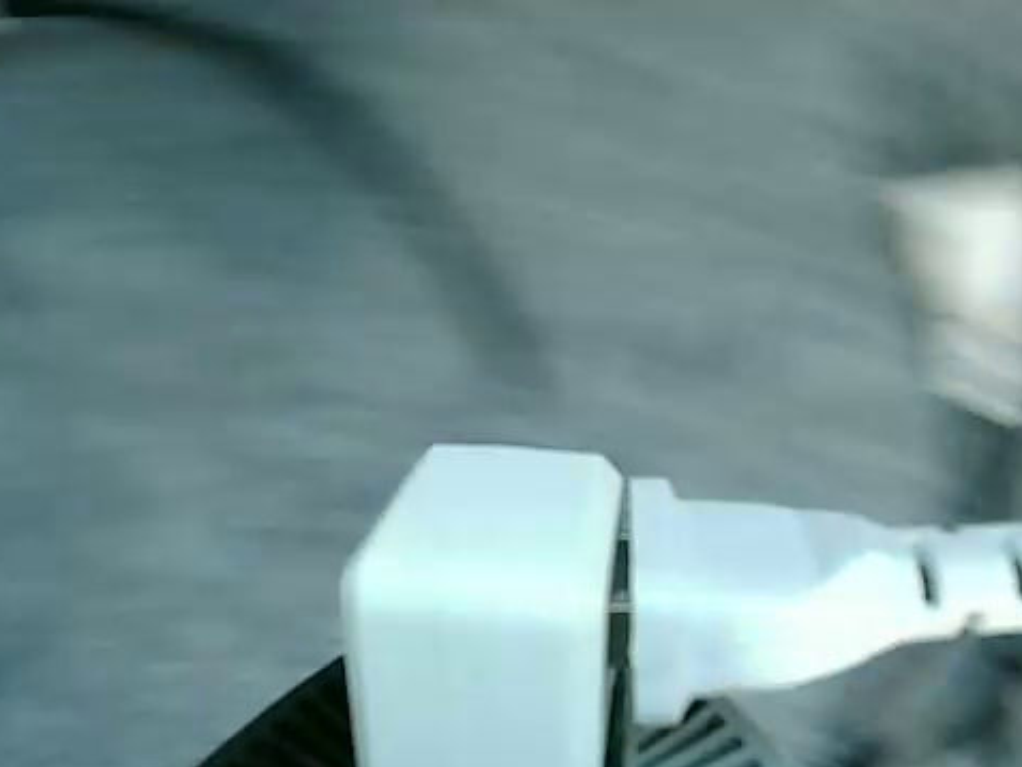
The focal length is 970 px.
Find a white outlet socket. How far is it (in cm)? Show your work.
Location: (478, 705)
Opposite edges: (353, 720), (605, 734)
Size in pixels = sqrt((605 - 353)**2 + (734 - 720)**2) = 252 px
Physical size ~ 2.4 cm
Depth = focal length * physical size / size in pixels = 970 * 2.4 / 252 = 9.2 cm
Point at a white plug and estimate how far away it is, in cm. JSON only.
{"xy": [823, 603], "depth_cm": 9.6}
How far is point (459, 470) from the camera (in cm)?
10.7
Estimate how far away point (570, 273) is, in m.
0.183
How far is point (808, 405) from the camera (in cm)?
18.7
